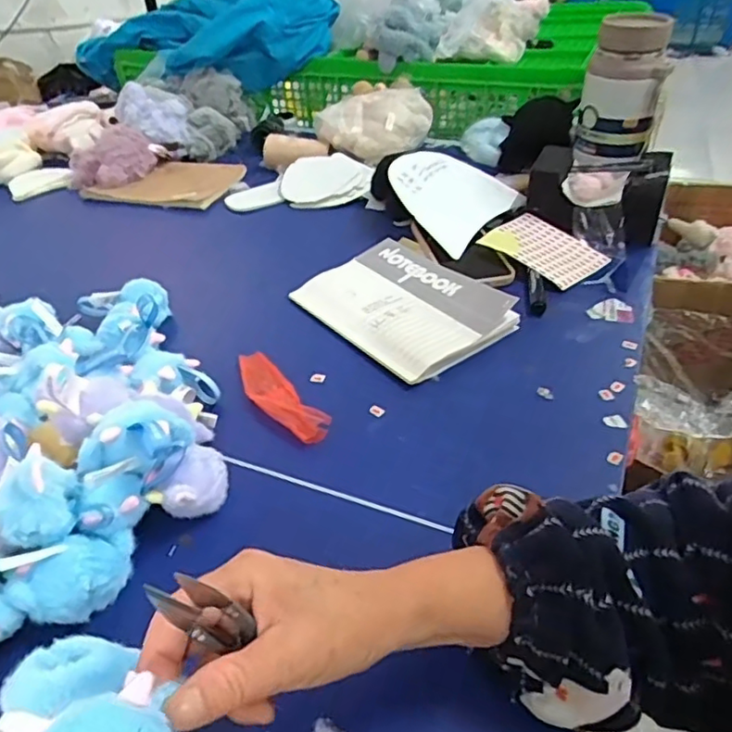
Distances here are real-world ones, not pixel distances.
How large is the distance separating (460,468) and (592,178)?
1.449ft

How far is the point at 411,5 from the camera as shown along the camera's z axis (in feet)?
3.190

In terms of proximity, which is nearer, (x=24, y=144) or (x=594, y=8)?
(x=24, y=144)

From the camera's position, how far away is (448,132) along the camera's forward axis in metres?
1.066

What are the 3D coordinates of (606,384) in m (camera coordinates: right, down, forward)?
(0.207, 0.016, 0.525)

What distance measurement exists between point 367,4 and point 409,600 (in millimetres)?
1076

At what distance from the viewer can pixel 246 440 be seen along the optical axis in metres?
0.490

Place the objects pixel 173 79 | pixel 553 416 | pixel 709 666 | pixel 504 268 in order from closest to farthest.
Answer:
1. pixel 709 666
2. pixel 553 416
3. pixel 504 268
4. pixel 173 79

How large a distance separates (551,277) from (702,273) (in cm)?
92.1

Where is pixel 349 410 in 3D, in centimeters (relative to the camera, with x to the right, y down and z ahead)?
(-1.4, 3.8, 51.4)

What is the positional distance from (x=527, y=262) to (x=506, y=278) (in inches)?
1.50

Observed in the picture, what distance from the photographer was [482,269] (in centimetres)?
65.7

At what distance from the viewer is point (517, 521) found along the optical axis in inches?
12.88

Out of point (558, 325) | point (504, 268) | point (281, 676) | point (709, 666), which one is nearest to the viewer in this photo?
point (281, 676)

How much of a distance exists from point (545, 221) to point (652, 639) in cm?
51.5

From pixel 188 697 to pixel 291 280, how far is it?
1.741 feet

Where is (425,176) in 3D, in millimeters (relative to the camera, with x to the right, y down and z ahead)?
(74, -233, 752)

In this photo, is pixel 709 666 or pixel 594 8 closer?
pixel 709 666

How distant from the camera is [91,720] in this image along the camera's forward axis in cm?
21.6

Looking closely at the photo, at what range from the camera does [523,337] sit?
582 mm

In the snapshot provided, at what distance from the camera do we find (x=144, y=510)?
0.413 metres

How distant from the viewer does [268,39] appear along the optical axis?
1.035 meters

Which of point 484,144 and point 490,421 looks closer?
point 490,421
